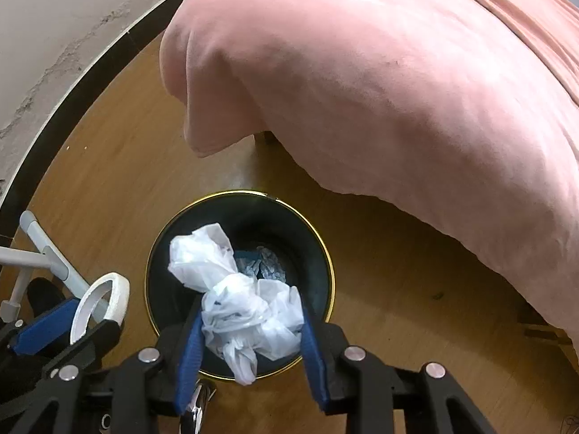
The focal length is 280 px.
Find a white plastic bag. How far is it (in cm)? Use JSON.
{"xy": [249, 314], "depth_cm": 9.7}
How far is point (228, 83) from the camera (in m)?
0.248
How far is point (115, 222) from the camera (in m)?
0.627
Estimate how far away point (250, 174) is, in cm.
60.6
